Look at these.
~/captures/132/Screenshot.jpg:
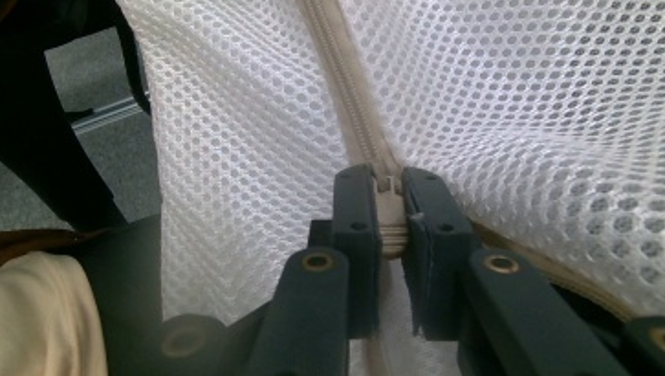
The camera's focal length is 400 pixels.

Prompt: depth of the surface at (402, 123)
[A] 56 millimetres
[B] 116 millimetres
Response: [B]

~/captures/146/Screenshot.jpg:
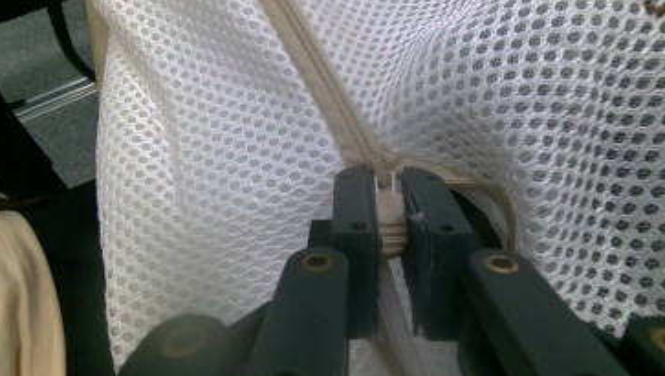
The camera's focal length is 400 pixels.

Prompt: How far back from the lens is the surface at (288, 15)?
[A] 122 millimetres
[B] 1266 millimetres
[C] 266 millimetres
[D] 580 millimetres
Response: [A]

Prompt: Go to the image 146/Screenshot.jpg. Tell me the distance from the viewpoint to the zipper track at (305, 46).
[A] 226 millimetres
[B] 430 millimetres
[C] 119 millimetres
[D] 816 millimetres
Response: [C]

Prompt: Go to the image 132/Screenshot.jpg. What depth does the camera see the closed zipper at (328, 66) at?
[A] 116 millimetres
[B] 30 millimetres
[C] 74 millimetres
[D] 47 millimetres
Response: [A]

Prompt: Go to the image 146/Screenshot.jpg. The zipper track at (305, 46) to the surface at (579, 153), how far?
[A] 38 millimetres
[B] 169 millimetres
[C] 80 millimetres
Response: [C]

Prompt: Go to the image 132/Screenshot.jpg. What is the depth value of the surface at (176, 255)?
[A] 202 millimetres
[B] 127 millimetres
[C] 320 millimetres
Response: [B]

